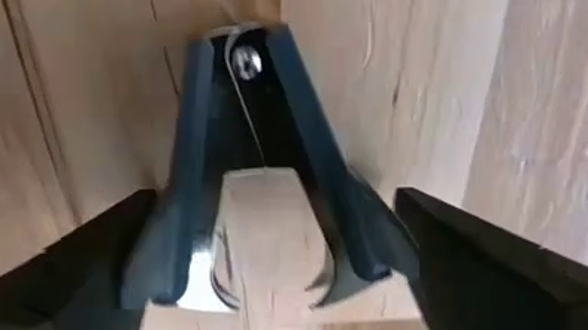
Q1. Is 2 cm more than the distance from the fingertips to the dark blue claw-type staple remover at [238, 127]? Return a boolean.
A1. False

